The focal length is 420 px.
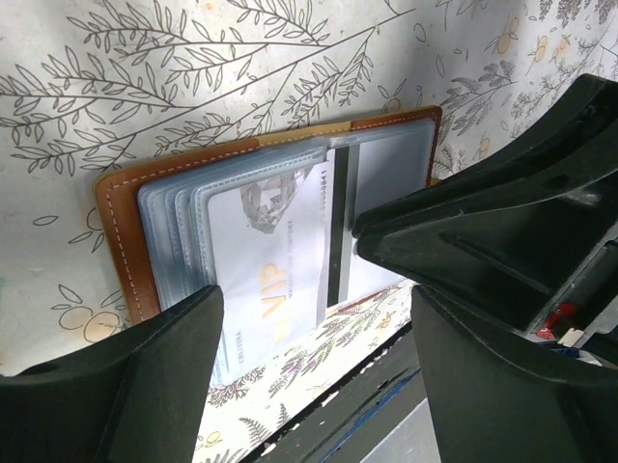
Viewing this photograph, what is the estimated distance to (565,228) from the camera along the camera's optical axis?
0.157 meters

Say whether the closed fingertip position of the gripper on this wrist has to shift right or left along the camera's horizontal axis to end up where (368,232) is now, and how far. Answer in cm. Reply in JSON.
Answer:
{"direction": "right", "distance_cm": 2.2}

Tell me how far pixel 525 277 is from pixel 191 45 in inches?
5.81

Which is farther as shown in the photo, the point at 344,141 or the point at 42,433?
the point at 344,141

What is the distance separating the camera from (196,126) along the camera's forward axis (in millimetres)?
138

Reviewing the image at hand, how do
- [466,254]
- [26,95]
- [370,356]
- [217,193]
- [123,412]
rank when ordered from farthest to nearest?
1. [370,356]
2. [466,254]
3. [217,193]
4. [26,95]
5. [123,412]

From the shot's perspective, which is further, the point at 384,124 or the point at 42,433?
the point at 384,124

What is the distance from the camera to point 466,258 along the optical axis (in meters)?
0.170

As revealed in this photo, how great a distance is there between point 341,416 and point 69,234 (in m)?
0.238

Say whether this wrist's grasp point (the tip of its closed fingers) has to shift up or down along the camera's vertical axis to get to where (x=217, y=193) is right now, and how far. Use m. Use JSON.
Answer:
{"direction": "up", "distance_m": 0.033}

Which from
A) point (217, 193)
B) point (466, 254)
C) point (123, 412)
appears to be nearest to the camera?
point (123, 412)

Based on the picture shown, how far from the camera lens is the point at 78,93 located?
113 mm

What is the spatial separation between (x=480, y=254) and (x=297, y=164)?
8.2cm

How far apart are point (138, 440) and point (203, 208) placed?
73mm

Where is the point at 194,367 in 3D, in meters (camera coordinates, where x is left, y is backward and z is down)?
(0.032, -0.116, 0.038)

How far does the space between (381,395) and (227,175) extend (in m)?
0.256

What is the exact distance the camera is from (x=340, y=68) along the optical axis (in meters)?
0.164

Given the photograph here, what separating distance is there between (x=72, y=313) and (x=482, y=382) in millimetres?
126

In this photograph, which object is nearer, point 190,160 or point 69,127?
point 69,127

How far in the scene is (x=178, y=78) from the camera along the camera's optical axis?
12.7 cm

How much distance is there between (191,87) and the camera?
0.430 ft

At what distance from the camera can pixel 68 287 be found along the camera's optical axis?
134mm

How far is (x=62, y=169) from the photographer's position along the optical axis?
0.118 m

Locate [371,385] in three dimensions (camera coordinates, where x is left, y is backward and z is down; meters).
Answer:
(-0.047, -0.308, 0.116)

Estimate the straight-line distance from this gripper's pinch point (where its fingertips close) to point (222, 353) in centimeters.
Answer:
5.5

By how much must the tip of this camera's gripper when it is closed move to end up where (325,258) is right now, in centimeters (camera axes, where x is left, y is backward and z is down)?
(-0.5, -4.2, -0.8)

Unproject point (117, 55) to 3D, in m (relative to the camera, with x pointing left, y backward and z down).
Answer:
(0.052, -0.115, -0.048)
